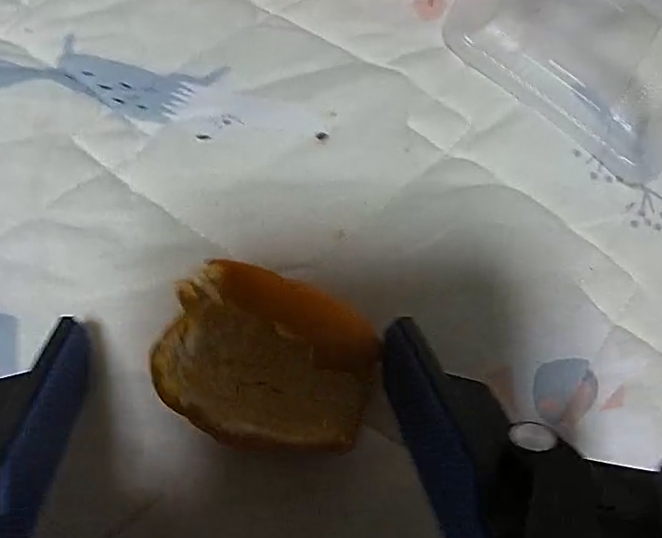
please estimate depth for the orange peel seen at <266, 369>
No need to be exact.
Answer: 11 centimeters
For the spot at <255, 157> and the spot at <458, 387>, which is farther from the camera?
Answer: The spot at <255, 157>
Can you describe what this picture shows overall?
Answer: A curved piece with an orange-brown outer side and a paler inner side, like peel or crust, lies on a white quilted fabric with printed designs. Two dark blue and black gripper fingers reach in from the bottom, one on each side of it. A clear plastic container is partly visible at the top right.
delta depth the spot at <232, 439> vs the spot at <523, 446>? No need to be exact.
Answer: 2 centimeters
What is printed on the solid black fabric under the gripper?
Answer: The fabric is white, not black.
Along the optical axis, what's the offset from the spot at <202, 386> to the spot at <503, 183>? No need to be exact.
Answer: 6 centimeters
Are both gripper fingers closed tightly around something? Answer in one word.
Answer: No
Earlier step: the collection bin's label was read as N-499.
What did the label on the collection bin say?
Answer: The collection bin's label said N-499.
